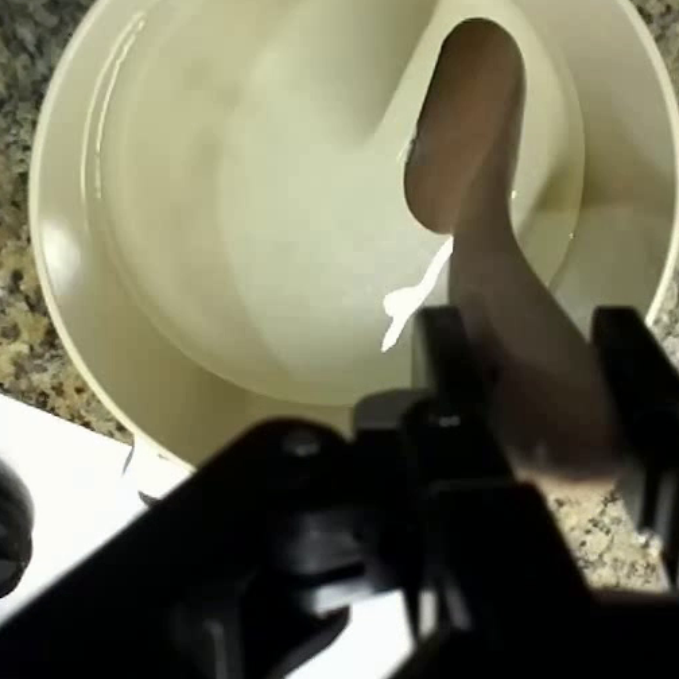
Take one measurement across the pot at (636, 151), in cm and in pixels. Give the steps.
Real span ≈ 23.6 cm
Edges: (31, 238), (652, 37)
Span in pixels = sqrt((652 - 31)^2 + (238 - 37)^2) = 653 px
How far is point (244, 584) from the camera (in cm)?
10.9
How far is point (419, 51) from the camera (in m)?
0.448
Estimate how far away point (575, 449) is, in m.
0.147
